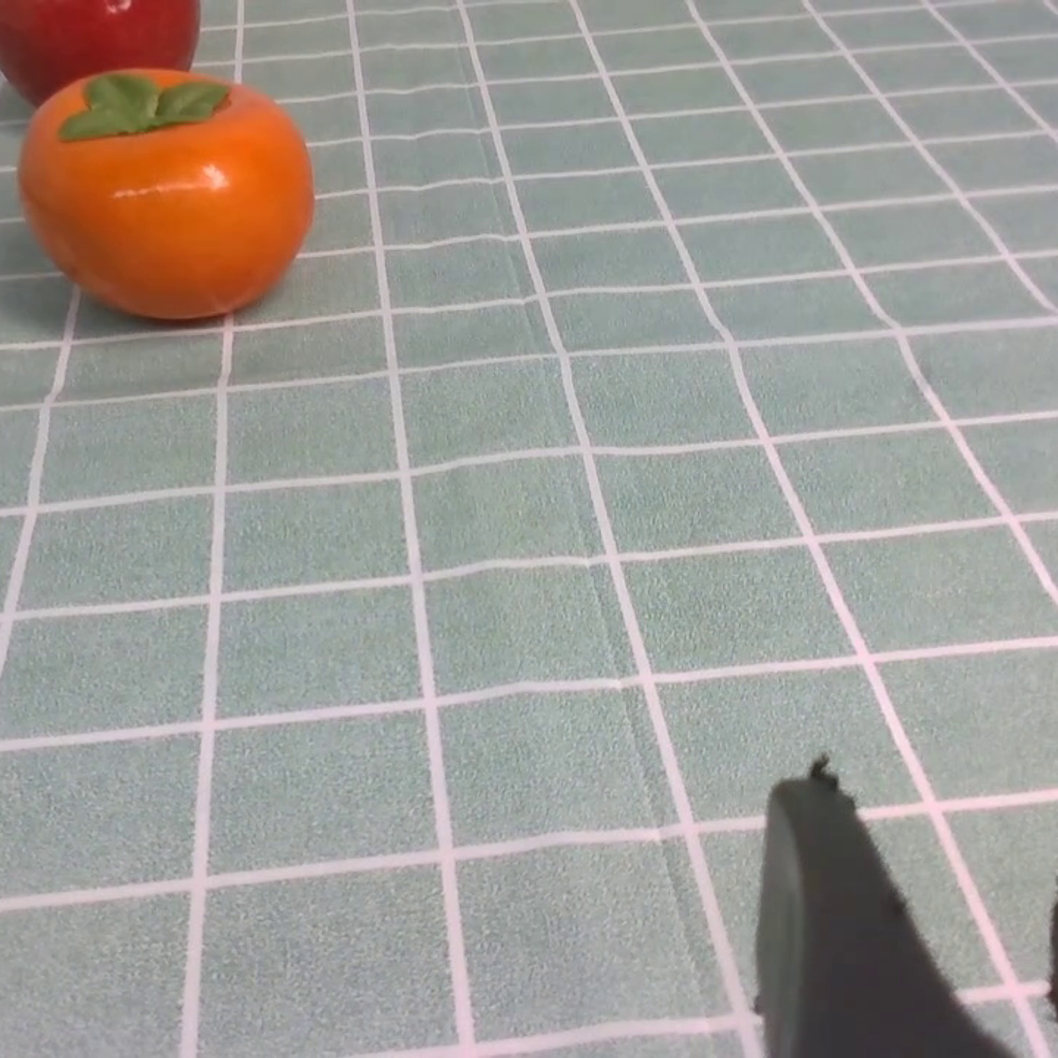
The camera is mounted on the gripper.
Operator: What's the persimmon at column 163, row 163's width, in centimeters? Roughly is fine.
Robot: About 8 cm.
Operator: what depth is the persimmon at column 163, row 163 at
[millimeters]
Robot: The depth is 365 mm.
